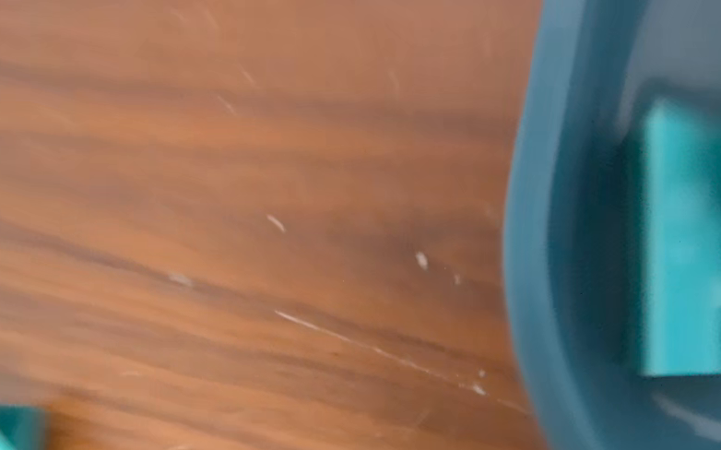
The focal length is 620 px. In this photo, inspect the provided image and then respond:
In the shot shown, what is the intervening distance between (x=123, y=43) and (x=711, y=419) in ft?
0.61

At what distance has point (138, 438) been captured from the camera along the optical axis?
17.5 cm

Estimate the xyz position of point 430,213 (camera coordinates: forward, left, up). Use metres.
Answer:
(0.166, -0.019, 0.002)

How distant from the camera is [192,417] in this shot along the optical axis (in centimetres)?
17.2

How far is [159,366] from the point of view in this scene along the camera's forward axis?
0.18m

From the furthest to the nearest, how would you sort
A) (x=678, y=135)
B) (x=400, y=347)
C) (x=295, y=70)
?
(x=295, y=70)
(x=400, y=347)
(x=678, y=135)

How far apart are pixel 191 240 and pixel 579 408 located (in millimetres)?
123

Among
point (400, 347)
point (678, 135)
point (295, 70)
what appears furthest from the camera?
point (295, 70)

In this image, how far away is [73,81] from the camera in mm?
198

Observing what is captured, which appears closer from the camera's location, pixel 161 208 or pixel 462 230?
pixel 462 230

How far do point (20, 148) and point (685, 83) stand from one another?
186 millimetres

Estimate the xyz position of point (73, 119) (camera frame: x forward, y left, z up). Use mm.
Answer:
(196, 82, 27)

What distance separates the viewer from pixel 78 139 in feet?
0.64

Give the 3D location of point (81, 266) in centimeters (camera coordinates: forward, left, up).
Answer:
(18.7, 7.9, -1.3)

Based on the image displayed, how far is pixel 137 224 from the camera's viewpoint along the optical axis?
0.18 metres

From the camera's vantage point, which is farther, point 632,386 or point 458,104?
point 458,104

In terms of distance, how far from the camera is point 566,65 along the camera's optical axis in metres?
0.10

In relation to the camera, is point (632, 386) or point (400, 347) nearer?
point (632, 386)

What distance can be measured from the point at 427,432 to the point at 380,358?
0.02m

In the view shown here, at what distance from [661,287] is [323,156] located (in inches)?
3.66

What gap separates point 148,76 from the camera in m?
0.19

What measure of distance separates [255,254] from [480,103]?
72 mm

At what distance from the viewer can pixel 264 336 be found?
0.17 metres
